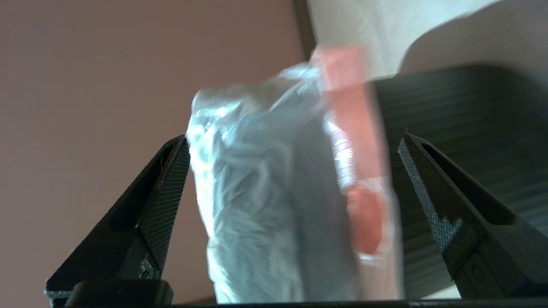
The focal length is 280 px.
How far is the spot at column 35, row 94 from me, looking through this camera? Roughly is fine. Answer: From the lens, the spot at column 35, row 94 is about 25 inches away.
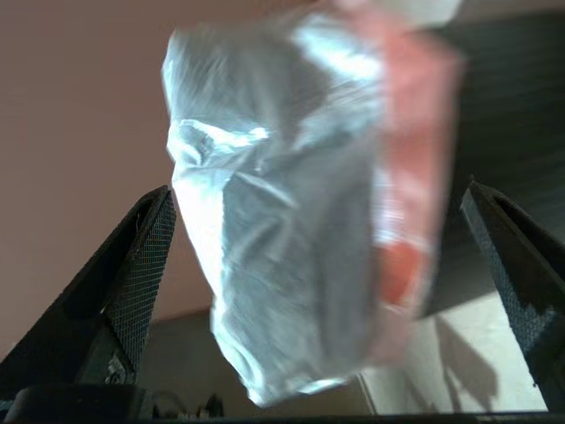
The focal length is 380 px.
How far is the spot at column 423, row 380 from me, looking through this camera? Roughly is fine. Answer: From the lens, the spot at column 423, row 380 is about 28 inches away.
